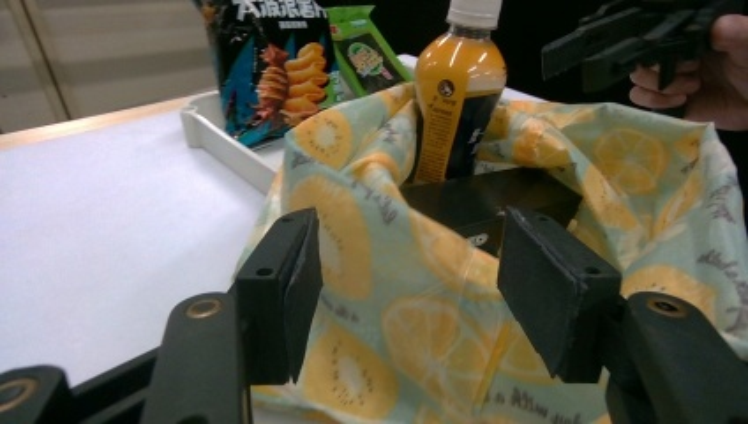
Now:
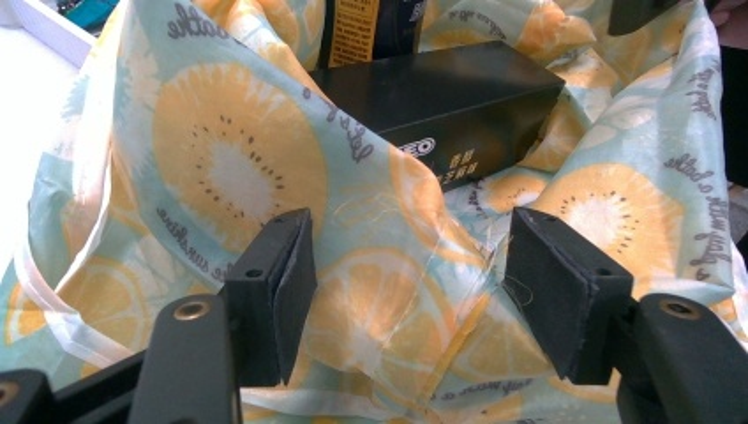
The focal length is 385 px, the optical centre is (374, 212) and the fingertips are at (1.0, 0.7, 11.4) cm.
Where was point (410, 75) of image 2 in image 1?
[468, 190]
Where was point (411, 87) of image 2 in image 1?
[470, 199]
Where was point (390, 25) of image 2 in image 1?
[458, 157]
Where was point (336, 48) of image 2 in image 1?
[420, 170]
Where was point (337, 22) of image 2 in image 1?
[423, 154]
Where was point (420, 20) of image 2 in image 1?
[477, 153]
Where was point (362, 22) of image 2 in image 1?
[439, 155]
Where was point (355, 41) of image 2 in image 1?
[434, 166]
